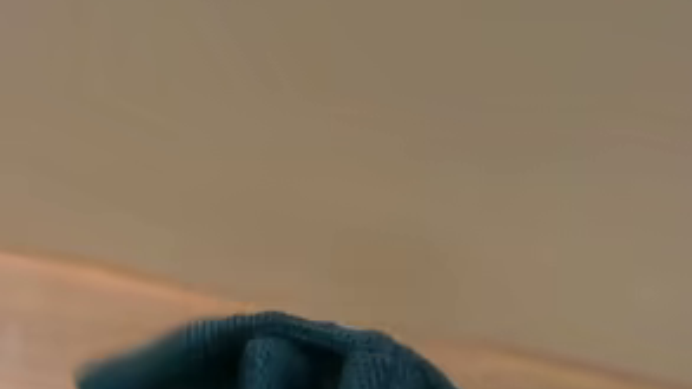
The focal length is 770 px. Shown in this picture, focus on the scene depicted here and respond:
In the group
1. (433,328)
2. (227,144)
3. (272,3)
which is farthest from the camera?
(433,328)

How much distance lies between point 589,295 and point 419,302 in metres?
0.145

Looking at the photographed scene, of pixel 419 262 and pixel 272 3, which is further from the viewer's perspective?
pixel 419 262

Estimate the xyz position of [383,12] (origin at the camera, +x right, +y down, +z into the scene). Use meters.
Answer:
(0.023, -0.111, 0.473)

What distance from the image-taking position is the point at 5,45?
1.658ft

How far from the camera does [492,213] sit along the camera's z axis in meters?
0.593

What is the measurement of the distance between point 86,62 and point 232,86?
3.88 inches

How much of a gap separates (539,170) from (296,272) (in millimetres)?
221

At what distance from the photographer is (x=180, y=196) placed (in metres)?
0.598

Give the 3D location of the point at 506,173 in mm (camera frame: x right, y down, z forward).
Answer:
(116, -15, 562)

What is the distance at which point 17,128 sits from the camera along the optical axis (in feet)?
1.828

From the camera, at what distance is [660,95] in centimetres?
50.5

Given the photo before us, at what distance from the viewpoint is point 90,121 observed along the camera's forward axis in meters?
0.548

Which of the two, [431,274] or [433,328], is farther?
[433,328]

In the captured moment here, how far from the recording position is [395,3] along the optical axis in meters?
0.468

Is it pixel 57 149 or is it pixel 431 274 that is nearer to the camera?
pixel 57 149

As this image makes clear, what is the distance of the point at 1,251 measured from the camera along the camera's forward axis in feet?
2.110

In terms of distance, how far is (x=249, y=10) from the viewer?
477 mm

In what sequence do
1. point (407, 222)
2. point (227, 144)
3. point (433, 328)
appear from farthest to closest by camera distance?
point (433, 328) > point (407, 222) > point (227, 144)

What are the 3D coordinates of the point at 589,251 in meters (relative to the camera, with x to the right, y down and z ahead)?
(0.195, 0.046, 0.617)

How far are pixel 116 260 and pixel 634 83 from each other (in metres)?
0.432

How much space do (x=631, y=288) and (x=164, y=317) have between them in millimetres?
394

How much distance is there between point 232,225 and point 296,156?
3.68 inches
